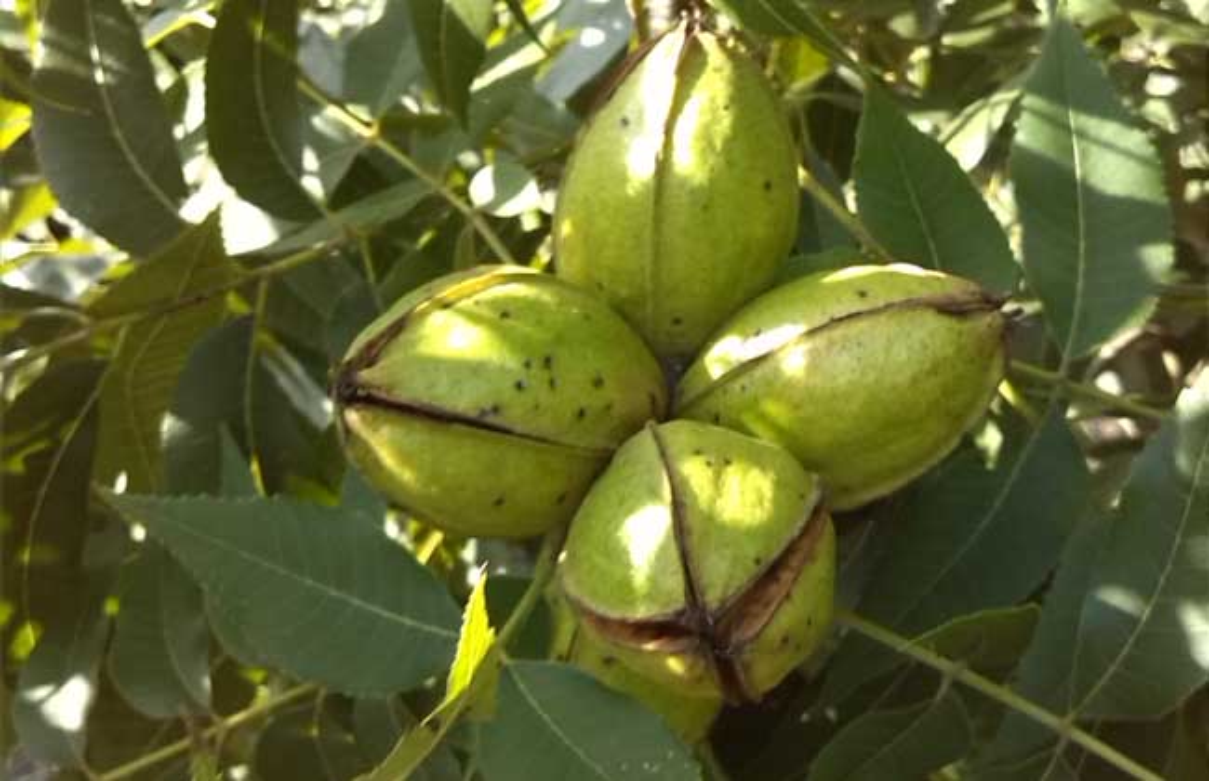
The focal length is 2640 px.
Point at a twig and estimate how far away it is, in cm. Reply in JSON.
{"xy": [1089, 391], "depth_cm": 40.2}
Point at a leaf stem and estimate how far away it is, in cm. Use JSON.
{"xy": [404, 162], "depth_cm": 44.2}
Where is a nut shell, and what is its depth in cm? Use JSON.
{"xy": [681, 192], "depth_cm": 36.9}
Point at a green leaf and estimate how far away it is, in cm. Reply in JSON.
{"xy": [309, 588], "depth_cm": 36.4}
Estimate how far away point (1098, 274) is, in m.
0.39
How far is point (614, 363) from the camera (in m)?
0.37
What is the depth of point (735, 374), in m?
0.36
